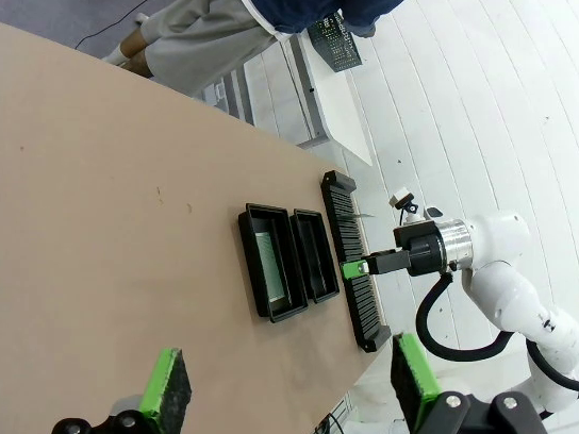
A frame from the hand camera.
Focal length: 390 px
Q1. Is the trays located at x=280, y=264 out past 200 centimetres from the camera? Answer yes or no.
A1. No.

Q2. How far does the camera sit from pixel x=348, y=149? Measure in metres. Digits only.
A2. 1.416

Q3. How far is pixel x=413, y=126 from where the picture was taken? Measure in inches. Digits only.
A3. 81.2

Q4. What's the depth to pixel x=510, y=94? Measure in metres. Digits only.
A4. 1.804

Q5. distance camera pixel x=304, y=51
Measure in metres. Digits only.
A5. 1.330

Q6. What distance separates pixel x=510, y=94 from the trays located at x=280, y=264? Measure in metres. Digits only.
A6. 1.834

